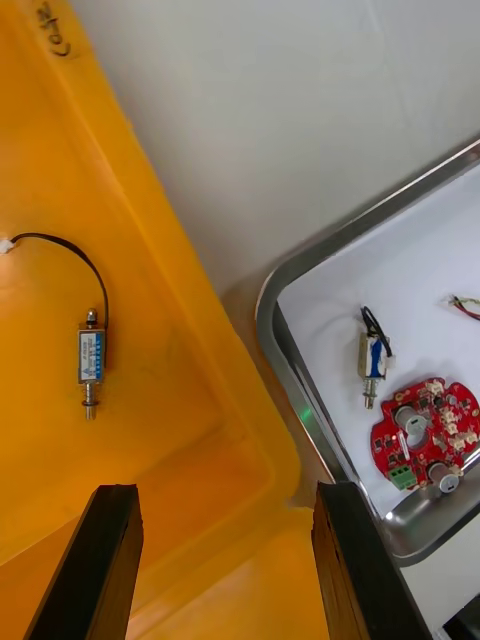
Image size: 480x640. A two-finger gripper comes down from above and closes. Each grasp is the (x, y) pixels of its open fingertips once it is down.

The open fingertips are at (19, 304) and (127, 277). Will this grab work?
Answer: No

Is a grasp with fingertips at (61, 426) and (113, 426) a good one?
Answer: No

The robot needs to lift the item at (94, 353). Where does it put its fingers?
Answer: [[56, 371], [123, 371]]

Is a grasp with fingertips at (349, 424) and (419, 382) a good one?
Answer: No

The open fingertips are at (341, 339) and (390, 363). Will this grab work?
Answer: Yes

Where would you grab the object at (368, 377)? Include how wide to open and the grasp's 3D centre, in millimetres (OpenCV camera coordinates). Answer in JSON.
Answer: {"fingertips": [[341, 356], [389, 363]], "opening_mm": 42, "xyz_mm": [95, 35, 274]}

